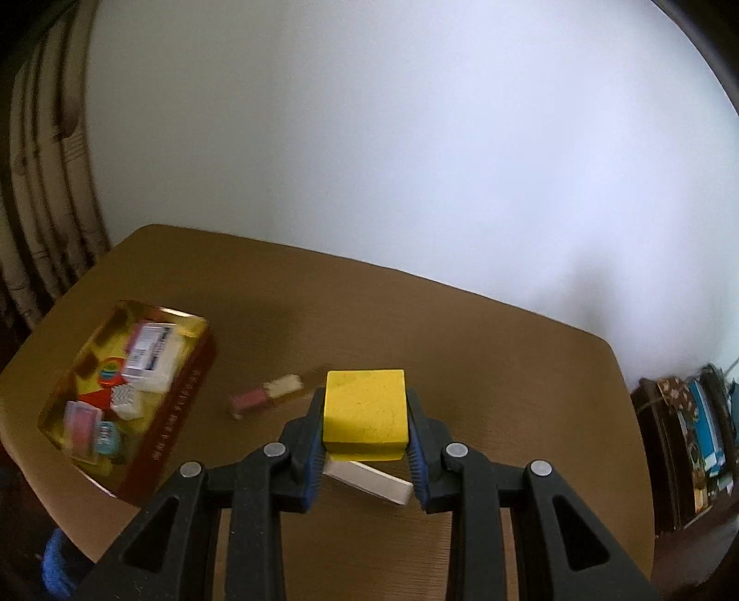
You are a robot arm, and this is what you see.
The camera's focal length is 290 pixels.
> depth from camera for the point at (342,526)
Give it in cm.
21.5
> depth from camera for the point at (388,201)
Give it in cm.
43.4
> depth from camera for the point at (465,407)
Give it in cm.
33.0
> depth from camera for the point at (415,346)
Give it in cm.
39.1
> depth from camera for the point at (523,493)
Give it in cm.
6.1
